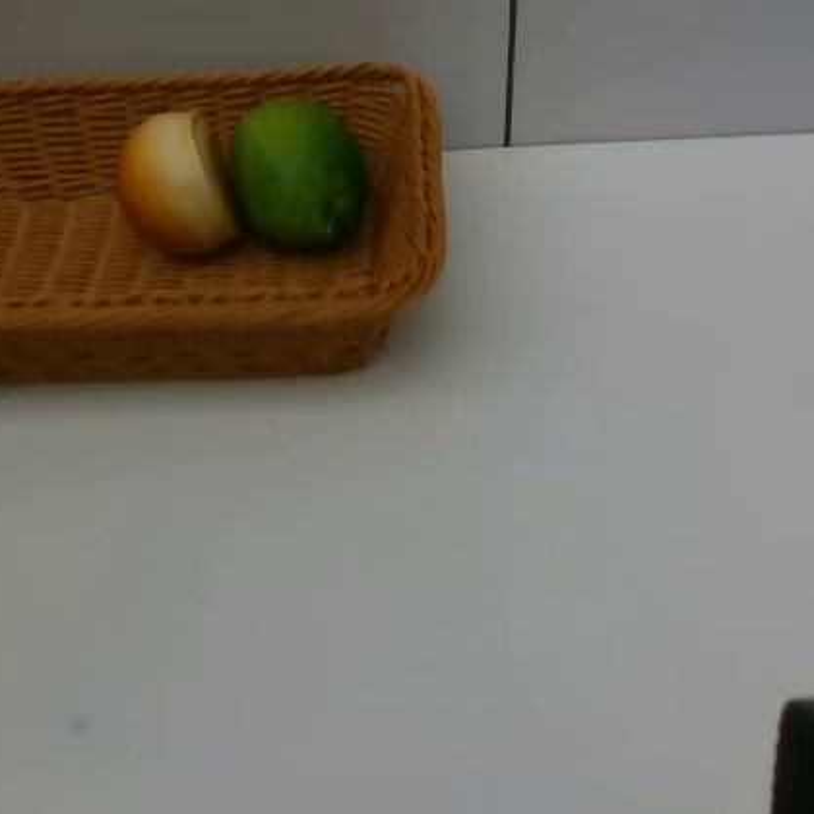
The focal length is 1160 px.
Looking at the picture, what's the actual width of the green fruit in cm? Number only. 6.1
